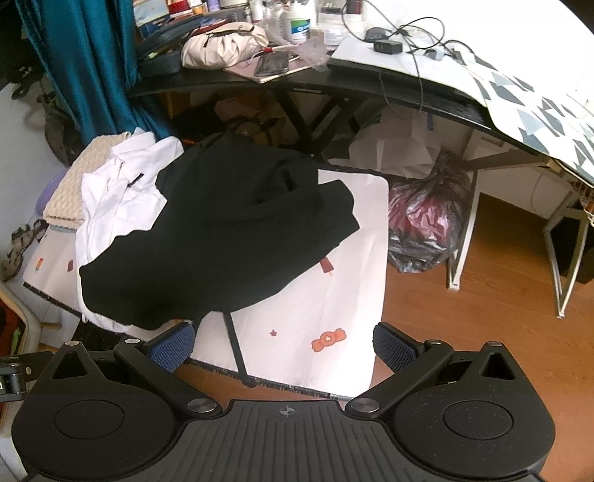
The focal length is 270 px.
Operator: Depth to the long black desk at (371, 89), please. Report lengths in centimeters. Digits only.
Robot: 49.2
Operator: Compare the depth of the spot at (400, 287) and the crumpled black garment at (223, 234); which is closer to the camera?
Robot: crumpled black garment at (223, 234)
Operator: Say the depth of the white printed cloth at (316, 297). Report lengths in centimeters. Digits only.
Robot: 49.4
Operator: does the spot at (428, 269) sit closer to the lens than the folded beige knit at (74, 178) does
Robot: no
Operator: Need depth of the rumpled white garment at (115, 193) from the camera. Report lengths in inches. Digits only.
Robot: 23.7
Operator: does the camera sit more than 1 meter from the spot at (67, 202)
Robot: no
